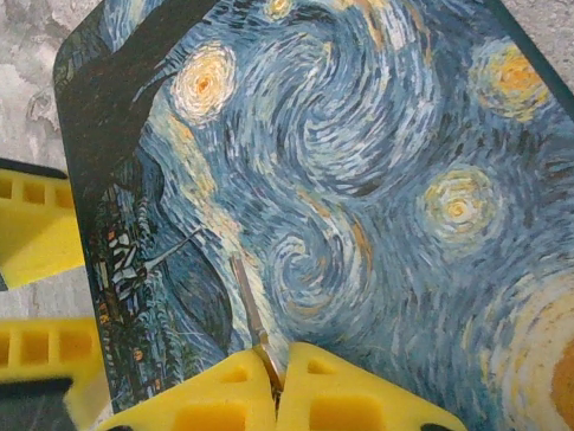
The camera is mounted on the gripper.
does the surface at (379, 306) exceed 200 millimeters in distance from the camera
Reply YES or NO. NO
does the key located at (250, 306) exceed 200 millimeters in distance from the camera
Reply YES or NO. NO
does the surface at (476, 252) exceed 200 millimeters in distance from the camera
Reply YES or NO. NO
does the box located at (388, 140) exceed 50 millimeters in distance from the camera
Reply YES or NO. YES
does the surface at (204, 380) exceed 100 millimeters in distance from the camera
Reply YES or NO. NO
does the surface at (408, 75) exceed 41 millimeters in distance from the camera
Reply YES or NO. YES
